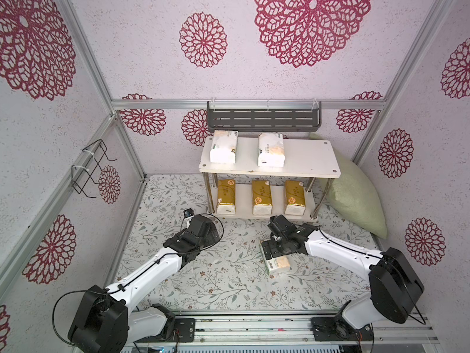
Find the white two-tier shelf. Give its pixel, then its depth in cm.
(296, 190), 98.6 cm
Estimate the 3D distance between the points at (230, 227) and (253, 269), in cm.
22.5
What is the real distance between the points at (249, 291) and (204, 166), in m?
0.506
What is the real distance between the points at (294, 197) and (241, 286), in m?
0.431
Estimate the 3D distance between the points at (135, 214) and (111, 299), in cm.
72.0
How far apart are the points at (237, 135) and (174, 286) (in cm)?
63.3
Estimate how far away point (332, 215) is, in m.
1.070
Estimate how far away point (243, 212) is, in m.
0.996
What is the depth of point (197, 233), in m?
0.645
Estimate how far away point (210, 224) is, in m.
0.682
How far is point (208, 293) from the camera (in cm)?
83.9
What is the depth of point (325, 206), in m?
1.102
